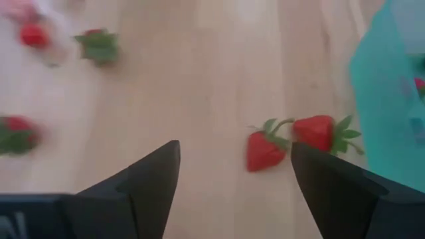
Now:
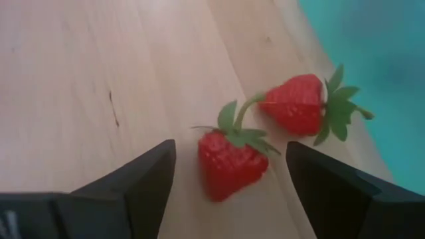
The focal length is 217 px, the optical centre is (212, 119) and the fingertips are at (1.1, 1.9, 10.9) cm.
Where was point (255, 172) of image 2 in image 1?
[275, 159]
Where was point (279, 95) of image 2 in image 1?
[303, 123]
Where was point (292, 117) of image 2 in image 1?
[308, 138]
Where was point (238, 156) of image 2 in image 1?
[267, 148]
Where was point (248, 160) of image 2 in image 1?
[272, 152]
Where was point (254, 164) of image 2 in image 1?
[274, 155]
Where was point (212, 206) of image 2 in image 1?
[246, 174]
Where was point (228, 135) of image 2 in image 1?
[265, 135]
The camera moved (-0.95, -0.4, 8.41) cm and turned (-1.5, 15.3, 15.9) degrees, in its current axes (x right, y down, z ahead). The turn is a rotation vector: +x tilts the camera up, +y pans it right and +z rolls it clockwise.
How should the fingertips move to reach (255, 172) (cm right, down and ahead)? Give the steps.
Same point in image 1: (275, 159)
Lens distortion: small
Corrected for the turn = (275, 159) rotated by (1.5, -15.3, -15.9) degrees = (223, 141)
Disparity in x = 223 − 255 = -32 px
Pixels from centre = 223 − 212 = 11 px
Depth = (focal length × move right − pixels from centre × move ahead) / disparity = (217 × (-0.95) − 11 × 8.41) / (-32) = (-206.15 − 92.51) / (-32) = -298.66 / (-32) = 9.3 cm
Right of the camera = (x − centre x) × depth / focal length = (255 − 212) × 9.3 / 217 = 1.8 cm
Down from the camera = (y − centre y) × depth / focal length = (172 − 119) × 9.3 / 217 = 2.3 cm
From the fingertips = (right, down, depth) − fingertips = (1.8, 2.3, 9.3) − (1.1, 1.9, 10.9) = (0.7, 0.4, -1.6) cm
Would closing now pinch that exact spot? yes
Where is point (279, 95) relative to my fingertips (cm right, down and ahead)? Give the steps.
Same point in image 1: (303, 123)
Lens distortion: small
Corrected for the turn = (303, 123) rotated by (1.5, -15.3, -15.9) degrees = (238, 102)
Disparity in x = 238 − 279 = -41 px
Pixels from centre = 238 − 212 = 26 px
Depth = (focal length × move right − pixels from centre × move ahead) / disparity = (217 × (-0.95) − 26 × 8.41) / (-41) = (-206.15 − 218.66) / (-41) = -424.81 / (-41) = 10.4 cm
Right of the camera = (x − centre x) × depth / focal length = (279 − 212) × 10.4 / 217 = 3.2 cm
Down from the camera = (y − centre y) × depth / focal length = (95 − 119) × 10.4 / 217 = -1.2 cm
From the fingertips = (right, down, depth) − fingertips = (3.2, -1.2, 10.4) − (1.1, 1.9, 10.9) = (2.1, -3.1, -0.5) cm
Would closing now pinch that exact spot? no
